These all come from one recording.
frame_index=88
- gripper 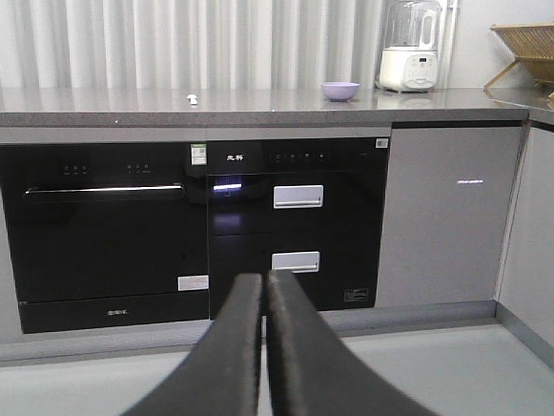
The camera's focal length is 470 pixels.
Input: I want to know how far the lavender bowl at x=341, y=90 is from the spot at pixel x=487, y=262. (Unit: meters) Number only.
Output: 0.82
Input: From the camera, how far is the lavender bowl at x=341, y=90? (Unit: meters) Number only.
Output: 1.57
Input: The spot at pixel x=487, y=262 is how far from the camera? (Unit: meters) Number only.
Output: 1.75
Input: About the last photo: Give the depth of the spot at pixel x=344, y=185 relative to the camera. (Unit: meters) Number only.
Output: 1.53
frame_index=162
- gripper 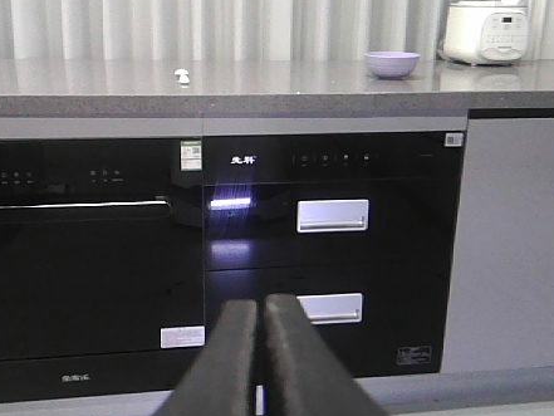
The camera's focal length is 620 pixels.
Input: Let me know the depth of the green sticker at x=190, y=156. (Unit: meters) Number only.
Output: 1.29
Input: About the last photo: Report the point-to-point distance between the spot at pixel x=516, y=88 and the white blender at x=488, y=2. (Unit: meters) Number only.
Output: 0.50
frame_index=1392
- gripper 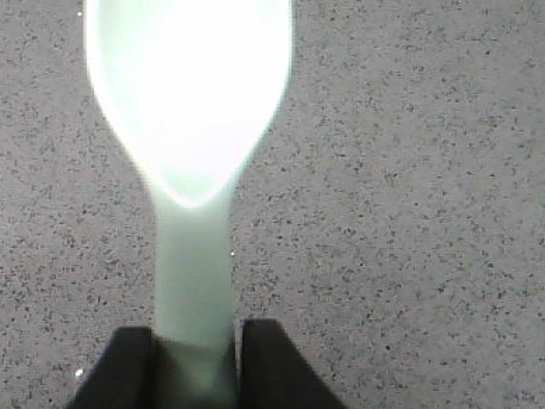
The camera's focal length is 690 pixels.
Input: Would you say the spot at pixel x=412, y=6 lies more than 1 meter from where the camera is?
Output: Nope
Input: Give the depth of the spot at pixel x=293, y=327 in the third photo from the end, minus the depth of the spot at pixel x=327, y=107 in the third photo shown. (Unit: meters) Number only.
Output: -0.35
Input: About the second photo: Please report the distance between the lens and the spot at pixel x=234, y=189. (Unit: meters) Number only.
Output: 1.33
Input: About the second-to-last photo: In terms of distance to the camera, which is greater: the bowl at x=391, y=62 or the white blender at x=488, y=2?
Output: white blender
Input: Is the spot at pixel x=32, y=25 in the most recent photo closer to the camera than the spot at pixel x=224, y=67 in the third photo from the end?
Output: Yep
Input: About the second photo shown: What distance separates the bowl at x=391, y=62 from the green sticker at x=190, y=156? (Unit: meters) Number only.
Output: 0.53
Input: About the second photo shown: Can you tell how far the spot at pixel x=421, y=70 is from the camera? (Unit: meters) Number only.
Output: 1.64
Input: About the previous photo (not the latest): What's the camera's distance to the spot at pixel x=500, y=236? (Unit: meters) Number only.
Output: 1.48
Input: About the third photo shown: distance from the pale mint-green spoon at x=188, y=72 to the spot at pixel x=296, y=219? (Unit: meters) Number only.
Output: 0.30
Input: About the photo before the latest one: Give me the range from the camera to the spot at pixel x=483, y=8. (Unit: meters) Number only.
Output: 1.72
